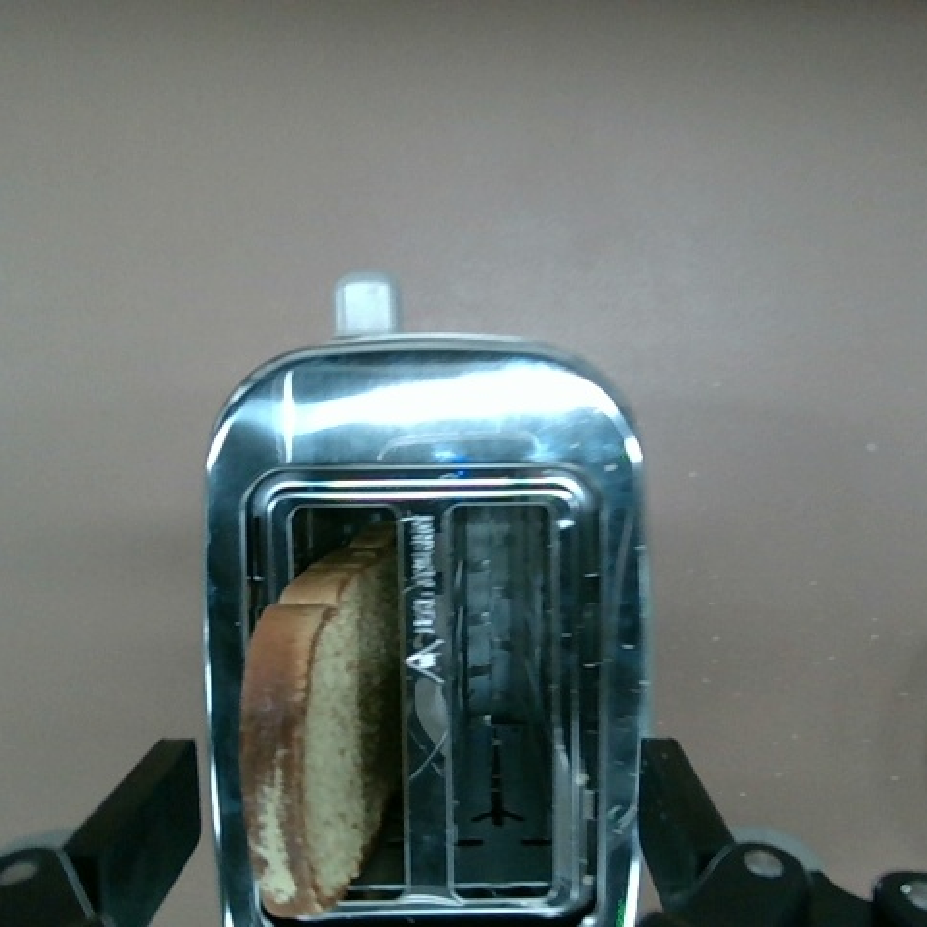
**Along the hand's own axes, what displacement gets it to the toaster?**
Relative to the gripper's fingertips, the toaster is positioned 0.7 inches to the right, 2.5 inches up and 3.5 inches forward.

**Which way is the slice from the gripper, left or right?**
To reach the slice, the hand has to go left.

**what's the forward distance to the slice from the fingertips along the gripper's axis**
Projected onto the approach axis, the distance from the fingertips to the slice comes to 2.3 inches.

